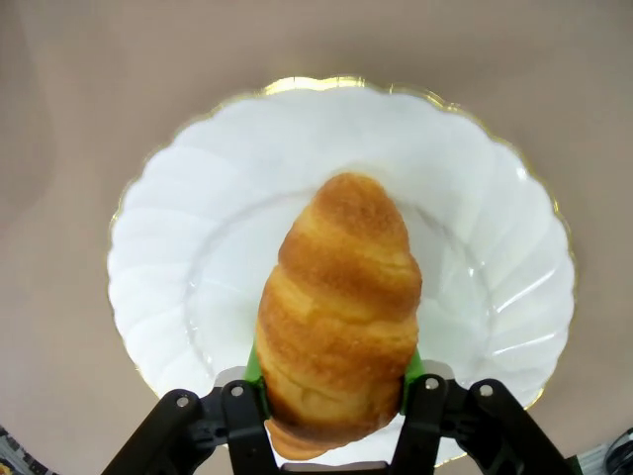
Operator: Of the two, the bread at (338, 312) and the white plate at (178, 227), which one is farther back? Reply in plain English.
Robot: Of the bread at (338, 312) and the white plate at (178, 227), the one with the larger depth is the white plate.
Operator: What depth would a depth sensor at the camera report for pixel (242, 251)? No need to be exact. Reply in plain English.
Robot: Pixel (242, 251) appears at a camera distance of 14 centimetres.
Operator: Which has the larger depth value, pixel (592, 456) or pixel (526, 257)? Reply in plain English.
Robot: Comparing pixel (592, 456) with pixel (526, 257), the object at greater depth is pixel (592, 456).
Operator: Which of pixel (596, 100) or pixel (580, 408) is the shorter distance from the camera? Reply in plain English.
Robot: Of pixel (596, 100) and pixel (580, 408), the lower depth value goes to pixel (596, 100).
Operator: Depth to pixel (560, 84), please. No need to be exact. Reply in plain English.
Robot: The estimated depth of pixel (560, 84) from the camera is 10 centimetres.
